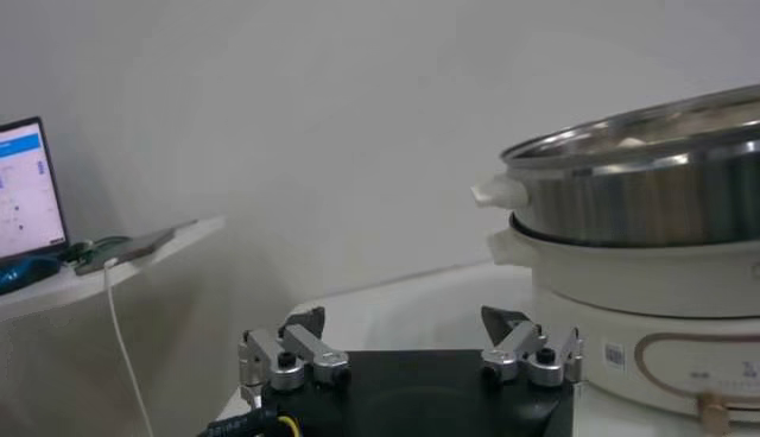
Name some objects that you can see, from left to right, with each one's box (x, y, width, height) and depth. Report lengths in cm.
- blue computer mouse: [0, 256, 62, 38]; 44.2 cm
- laptop: [0, 116, 69, 149]; 68.0 cm
- white electric steamer pot: [473, 86, 287, 336]; 26.9 cm

